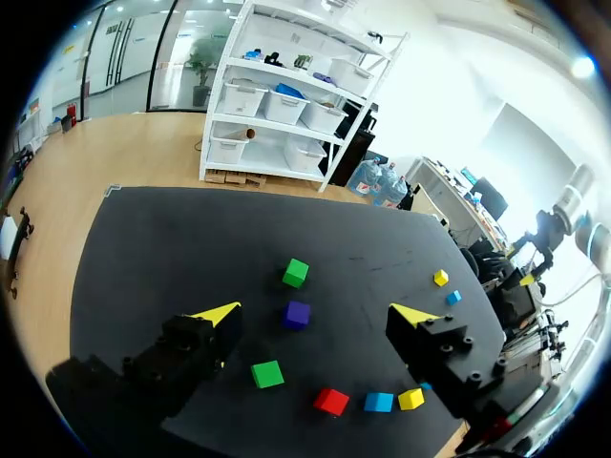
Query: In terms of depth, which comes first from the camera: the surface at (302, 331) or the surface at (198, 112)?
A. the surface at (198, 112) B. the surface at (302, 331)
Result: B
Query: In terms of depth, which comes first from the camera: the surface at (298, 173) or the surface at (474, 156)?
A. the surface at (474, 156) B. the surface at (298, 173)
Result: B
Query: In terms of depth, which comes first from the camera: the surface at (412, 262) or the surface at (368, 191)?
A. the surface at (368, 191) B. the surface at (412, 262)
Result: B
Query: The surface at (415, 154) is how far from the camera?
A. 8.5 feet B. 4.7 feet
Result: A
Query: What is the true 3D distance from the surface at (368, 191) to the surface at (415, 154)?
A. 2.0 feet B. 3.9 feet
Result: B
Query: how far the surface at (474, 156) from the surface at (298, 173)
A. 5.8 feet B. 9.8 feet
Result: B
